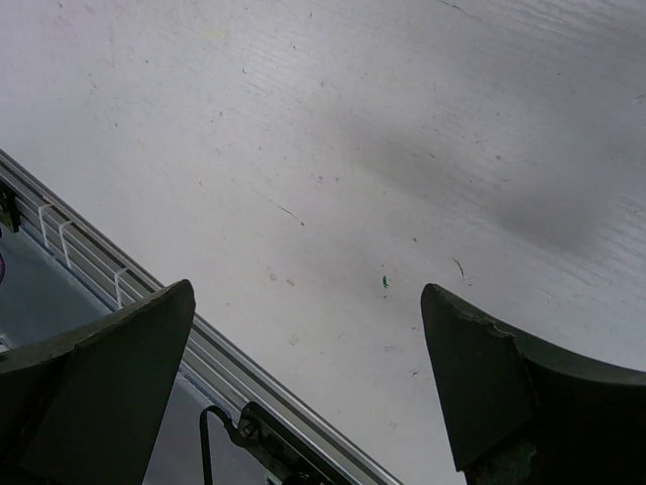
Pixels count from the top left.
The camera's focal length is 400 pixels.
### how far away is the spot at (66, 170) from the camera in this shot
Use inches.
Depth: 15.4 inches.

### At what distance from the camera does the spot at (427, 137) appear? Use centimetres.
18.2 centimetres, roughly.

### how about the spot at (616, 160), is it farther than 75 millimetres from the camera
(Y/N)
Y.

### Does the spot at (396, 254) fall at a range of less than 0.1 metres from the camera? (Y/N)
N.

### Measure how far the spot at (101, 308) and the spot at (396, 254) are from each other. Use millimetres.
It comes to 422 millimetres.

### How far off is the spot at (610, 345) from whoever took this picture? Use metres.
The depth is 0.174 metres.

